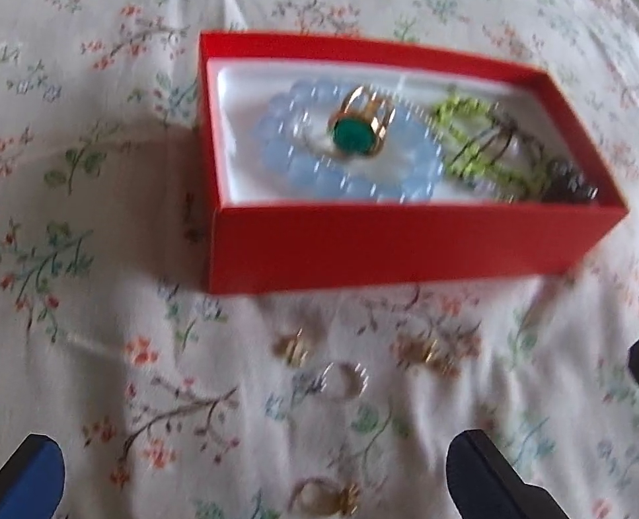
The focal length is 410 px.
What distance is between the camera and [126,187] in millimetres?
194

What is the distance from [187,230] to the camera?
193 millimetres

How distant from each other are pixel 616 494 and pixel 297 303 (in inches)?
7.60

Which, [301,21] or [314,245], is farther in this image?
[301,21]

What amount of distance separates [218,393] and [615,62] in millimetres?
441

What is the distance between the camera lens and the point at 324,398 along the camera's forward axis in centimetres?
17.8

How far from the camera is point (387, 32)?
0.928 feet

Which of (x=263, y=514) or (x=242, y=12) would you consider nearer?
(x=263, y=514)

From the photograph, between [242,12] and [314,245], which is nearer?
[314,245]

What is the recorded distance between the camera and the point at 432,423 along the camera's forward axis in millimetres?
182

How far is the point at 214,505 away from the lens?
0.482 feet

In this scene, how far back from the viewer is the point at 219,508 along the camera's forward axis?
14.7 centimetres

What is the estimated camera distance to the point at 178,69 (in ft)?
0.757

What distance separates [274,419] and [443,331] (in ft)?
0.276

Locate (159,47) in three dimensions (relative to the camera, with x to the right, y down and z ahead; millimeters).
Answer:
(-86, -121, 235)

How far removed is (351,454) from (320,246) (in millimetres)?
80

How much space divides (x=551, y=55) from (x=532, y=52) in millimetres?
23

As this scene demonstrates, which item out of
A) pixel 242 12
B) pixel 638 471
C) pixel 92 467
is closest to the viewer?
pixel 92 467

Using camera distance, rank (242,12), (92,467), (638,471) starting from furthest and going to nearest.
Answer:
(242,12), (638,471), (92,467)

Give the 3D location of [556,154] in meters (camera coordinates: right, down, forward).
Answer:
(0.120, -0.054, 0.213)

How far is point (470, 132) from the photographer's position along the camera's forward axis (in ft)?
0.692

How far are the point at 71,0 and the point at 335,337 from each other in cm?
26.1

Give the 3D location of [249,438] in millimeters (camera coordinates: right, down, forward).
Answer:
(-25, 65, 163)
